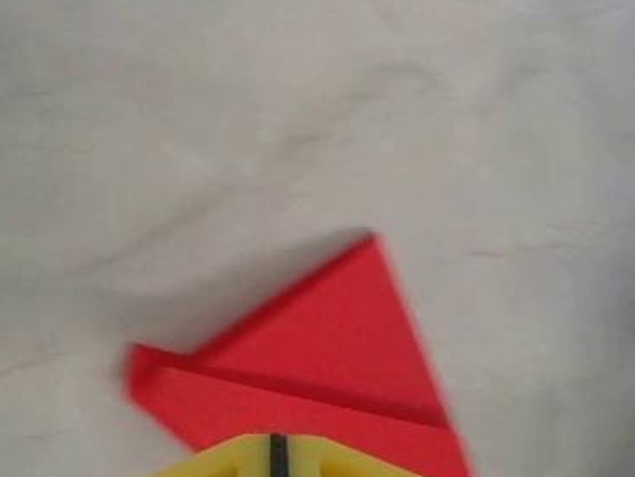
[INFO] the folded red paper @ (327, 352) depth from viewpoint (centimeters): 17.6
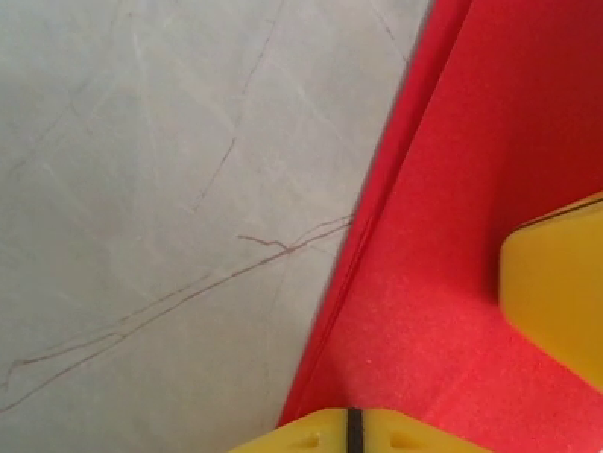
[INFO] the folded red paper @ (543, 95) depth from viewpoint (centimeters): 10.5
